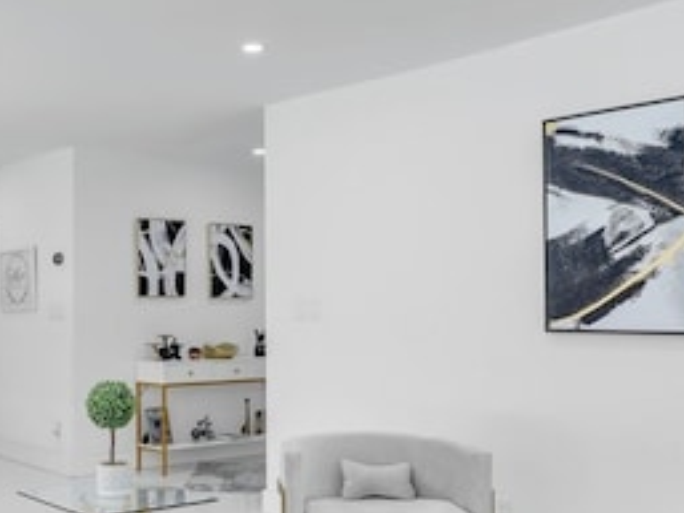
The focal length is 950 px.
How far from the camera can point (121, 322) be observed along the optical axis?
7.62 m

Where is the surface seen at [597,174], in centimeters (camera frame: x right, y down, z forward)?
(113, -36, 436)

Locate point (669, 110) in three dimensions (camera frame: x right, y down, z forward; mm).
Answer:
(1368, -611, 4147)

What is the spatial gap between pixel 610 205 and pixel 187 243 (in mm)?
4562

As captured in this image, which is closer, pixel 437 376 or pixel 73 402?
pixel 437 376

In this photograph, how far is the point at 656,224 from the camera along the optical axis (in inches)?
164

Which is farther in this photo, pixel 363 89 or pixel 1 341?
pixel 1 341

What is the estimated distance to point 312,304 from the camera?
223 inches

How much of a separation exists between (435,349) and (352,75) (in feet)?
5.16

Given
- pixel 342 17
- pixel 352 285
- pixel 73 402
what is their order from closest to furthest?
pixel 342 17
pixel 352 285
pixel 73 402

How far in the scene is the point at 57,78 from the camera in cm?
525

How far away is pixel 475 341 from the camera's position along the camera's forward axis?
4.81 meters

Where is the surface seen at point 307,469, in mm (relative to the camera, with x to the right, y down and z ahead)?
(-154, 920, 4080)

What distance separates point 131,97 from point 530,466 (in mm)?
3158

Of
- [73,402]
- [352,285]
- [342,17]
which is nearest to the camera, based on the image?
[342,17]

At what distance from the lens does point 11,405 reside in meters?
8.09

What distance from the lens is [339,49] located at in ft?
15.7

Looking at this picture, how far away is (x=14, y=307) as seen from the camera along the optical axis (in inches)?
318

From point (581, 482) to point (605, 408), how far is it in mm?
364

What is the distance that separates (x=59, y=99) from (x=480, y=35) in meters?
2.66

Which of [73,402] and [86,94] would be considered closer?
[86,94]

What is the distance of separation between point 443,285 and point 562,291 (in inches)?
28.6

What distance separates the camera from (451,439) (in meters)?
4.67
